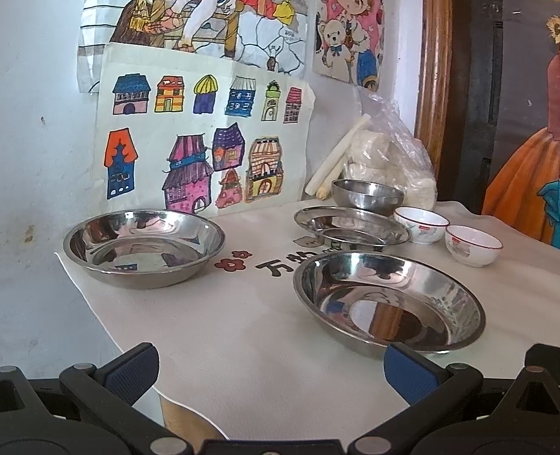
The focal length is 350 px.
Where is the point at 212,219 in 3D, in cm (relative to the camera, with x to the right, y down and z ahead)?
(-9.8, -1.3, 49.8)

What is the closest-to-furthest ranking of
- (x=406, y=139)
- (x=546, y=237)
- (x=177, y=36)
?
(x=177, y=36) → (x=406, y=139) → (x=546, y=237)

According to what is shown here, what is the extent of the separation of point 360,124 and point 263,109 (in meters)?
0.254

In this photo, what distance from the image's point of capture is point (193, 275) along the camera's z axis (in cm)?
31.6

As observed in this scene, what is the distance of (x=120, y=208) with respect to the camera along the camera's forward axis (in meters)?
0.395

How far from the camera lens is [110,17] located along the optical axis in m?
0.306

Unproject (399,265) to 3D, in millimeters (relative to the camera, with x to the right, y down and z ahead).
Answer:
(119, 36, 333)

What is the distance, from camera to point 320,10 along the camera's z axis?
549mm

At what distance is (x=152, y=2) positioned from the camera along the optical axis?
1.106 feet

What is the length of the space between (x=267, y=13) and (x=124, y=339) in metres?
0.491

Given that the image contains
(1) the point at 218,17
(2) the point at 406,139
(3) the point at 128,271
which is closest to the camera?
(3) the point at 128,271

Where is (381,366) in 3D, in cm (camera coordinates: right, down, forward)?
(7.2, 9.6, 22.4)

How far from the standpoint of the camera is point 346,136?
68.6 cm

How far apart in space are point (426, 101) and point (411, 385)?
32.26 inches

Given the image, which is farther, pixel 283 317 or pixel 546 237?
pixel 546 237

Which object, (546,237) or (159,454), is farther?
(546,237)

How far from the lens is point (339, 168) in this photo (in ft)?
2.231

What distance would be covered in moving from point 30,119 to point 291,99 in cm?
40.4

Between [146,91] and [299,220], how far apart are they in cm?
25.9

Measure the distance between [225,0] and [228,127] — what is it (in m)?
0.190

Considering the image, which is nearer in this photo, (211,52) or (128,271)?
(128,271)

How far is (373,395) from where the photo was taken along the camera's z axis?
0.197m

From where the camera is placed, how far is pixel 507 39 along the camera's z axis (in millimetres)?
749
